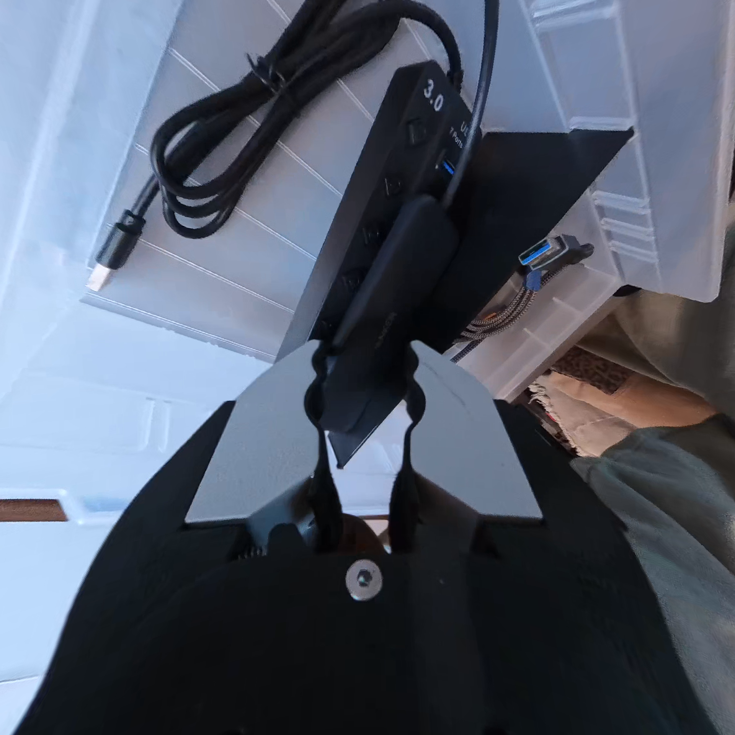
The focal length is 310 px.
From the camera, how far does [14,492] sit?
0.347ft

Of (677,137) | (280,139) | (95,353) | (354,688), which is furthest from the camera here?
(95,353)

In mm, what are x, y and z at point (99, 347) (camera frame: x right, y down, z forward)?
(-135, -10, 155)

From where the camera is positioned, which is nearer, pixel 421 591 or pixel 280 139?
pixel 421 591

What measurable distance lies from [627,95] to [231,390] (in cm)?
22.9

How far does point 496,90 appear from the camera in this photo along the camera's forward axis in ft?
0.453

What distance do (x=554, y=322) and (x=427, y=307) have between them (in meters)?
0.153

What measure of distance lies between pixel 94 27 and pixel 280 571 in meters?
0.171

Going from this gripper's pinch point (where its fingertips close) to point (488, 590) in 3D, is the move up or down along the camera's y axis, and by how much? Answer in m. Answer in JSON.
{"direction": "down", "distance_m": 0.044}

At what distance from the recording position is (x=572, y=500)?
0.065 meters

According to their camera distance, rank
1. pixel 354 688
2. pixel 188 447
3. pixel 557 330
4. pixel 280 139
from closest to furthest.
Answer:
pixel 354 688, pixel 188 447, pixel 280 139, pixel 557 330

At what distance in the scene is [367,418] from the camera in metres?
0.157

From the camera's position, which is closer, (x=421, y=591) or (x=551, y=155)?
(x=421, y=591)

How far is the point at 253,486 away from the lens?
0.068 meters

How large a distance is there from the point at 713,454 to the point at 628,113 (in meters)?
0.333

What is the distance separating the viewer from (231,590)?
0.158 feet

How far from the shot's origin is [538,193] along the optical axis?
124mm

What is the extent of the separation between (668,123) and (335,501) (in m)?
0.177

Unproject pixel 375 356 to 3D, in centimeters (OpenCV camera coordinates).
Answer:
(0.4, -0.5, 14.7)

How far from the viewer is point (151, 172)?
126 mm

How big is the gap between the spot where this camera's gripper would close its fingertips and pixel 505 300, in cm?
16.3

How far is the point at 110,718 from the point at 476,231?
0.547 ft

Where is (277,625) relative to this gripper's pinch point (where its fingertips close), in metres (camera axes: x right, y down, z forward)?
(-0.012, 0.047, -0.099)

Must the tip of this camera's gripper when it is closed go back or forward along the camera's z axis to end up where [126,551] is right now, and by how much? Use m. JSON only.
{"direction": "back", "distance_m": 0.087}

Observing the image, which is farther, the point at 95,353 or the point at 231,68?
the point at 95,353

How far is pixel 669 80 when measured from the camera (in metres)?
0.093

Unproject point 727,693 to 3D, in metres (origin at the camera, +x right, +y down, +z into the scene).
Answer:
(0.207, 0.187, 0.177)
